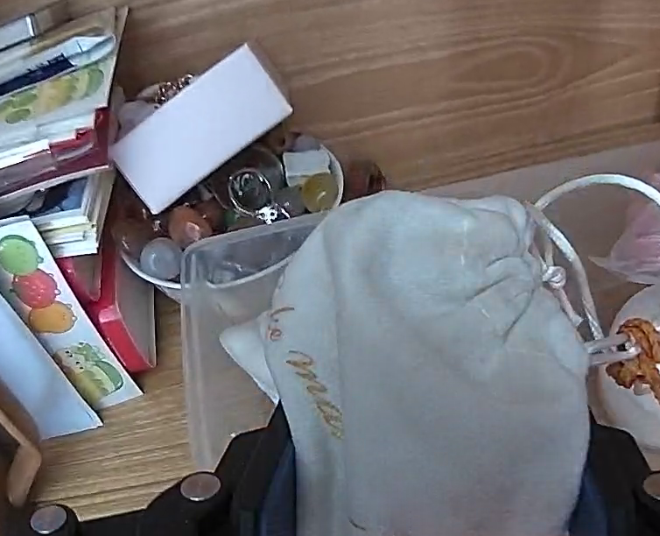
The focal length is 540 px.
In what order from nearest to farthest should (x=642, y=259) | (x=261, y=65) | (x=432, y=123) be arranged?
(x=642, y=259) → (x=261, y=65) → (x=432, y=123)

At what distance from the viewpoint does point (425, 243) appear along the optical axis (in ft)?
0.307

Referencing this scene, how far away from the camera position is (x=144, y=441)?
22.2 cm

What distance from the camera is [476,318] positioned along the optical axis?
0.088m

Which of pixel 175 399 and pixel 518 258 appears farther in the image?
pixel 175 399

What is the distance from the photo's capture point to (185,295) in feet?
0.578

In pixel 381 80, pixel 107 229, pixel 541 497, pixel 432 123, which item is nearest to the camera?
pixel 541 497

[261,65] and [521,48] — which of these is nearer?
[261,65]

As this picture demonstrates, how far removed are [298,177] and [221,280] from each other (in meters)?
0.061

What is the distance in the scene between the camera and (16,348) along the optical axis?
184 millimetres

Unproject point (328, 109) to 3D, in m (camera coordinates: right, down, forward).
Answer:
(-0.002, -0.086, 0.285)

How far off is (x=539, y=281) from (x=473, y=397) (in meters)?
0.028

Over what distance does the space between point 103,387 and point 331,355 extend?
6.91 inches

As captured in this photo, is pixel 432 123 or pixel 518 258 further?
pixel 432 123

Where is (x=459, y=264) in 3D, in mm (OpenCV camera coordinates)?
(22, -1, 92)

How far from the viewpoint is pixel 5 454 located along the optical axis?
0.631 feet

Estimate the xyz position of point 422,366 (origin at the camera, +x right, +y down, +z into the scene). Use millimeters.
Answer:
(14, 16, 83)

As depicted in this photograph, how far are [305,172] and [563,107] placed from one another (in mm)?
190

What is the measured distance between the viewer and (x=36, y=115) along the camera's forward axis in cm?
15.2

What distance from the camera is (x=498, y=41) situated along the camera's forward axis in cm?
27.8

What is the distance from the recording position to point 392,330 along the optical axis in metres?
0.086

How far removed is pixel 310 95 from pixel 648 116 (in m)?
0.252
